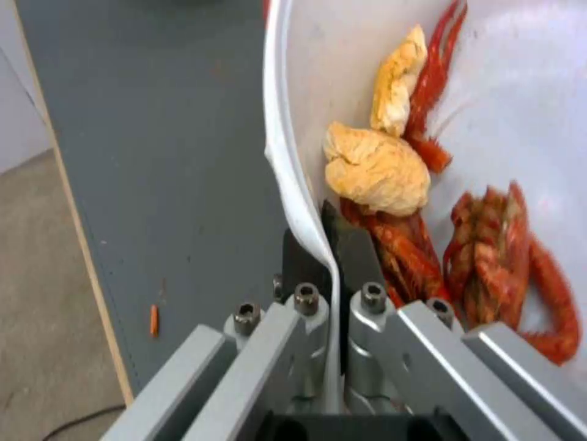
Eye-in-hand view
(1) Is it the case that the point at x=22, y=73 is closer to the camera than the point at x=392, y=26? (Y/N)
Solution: N
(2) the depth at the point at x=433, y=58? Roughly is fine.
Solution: around 173 millimeters
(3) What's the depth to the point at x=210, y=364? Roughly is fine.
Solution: around 73 millimeters
